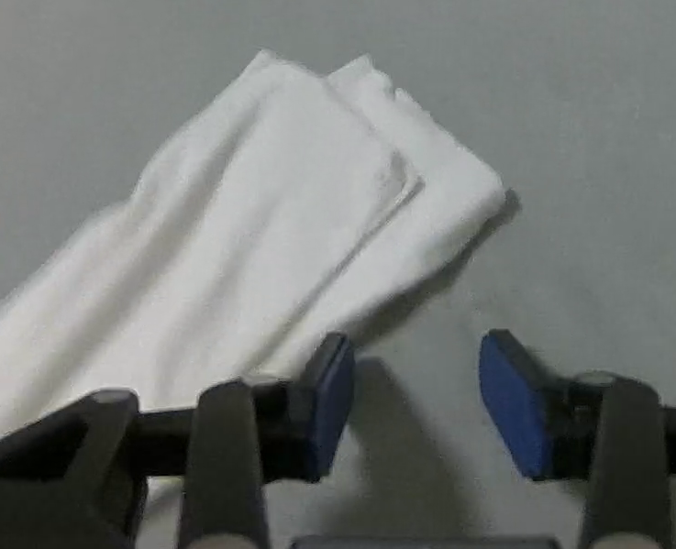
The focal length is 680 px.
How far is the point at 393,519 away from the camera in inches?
5.85

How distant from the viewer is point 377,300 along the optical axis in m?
0.18

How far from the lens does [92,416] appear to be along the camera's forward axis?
0.09 meters

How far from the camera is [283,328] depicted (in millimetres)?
185

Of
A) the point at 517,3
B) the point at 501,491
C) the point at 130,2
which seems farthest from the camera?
the point at 130,2

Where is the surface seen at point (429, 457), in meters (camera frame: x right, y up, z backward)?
(0.020, -0.043, -0.154)

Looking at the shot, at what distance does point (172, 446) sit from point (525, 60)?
0.18 m

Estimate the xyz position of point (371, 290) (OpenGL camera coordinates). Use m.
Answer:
(0.009, -0.004, -0.182)

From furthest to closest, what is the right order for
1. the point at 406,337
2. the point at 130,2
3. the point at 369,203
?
the point at 130,2
the point at 369,203
the point at 406,337

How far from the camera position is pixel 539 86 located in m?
0.21

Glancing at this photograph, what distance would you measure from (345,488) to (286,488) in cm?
1.5

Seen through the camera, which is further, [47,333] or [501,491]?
[47,333]

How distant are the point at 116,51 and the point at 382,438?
0.25 meters

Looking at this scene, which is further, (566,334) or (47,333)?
(47,333)

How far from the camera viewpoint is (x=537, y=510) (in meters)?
0.14

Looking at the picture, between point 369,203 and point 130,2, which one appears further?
point 130,2

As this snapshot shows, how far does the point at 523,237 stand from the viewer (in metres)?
0.18

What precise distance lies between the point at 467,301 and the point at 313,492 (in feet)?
0.20

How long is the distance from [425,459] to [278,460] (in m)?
0.06

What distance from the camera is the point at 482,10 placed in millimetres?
241

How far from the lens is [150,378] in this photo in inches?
7.48

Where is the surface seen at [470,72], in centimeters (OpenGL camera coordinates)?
(4.5, 6.9, -22.3)

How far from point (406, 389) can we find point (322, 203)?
67 mm
